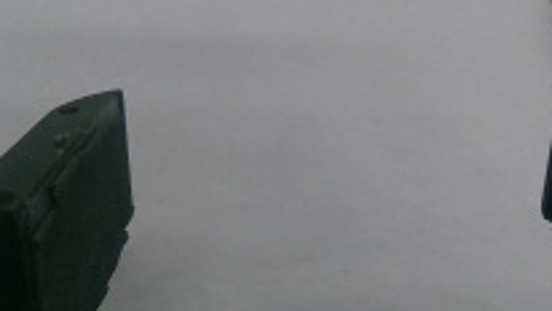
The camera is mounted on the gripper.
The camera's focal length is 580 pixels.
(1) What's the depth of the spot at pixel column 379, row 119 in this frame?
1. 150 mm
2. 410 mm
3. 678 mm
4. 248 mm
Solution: 1
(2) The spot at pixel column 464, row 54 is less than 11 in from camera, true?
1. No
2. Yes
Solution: 2
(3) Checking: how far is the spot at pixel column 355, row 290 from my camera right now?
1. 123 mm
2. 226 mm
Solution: 1
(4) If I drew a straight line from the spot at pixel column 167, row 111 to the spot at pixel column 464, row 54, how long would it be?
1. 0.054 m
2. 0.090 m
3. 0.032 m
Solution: 2
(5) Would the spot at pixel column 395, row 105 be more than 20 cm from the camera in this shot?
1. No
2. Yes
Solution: 1
